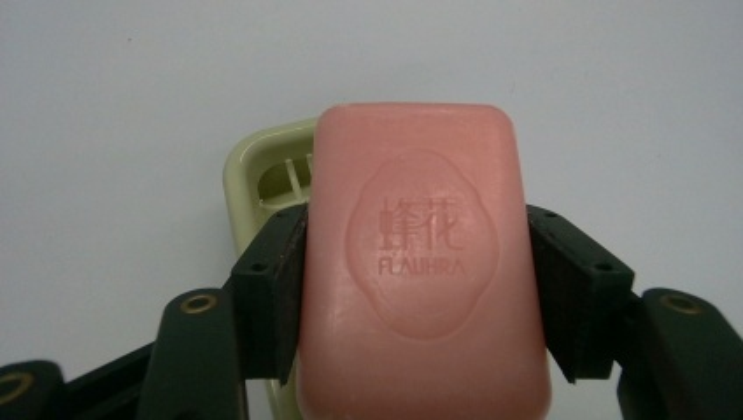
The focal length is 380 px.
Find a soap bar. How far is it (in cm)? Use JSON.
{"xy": [421, 340], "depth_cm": 7.0}
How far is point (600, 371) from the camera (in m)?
0.070
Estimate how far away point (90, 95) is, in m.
0.192
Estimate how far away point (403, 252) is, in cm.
7.4
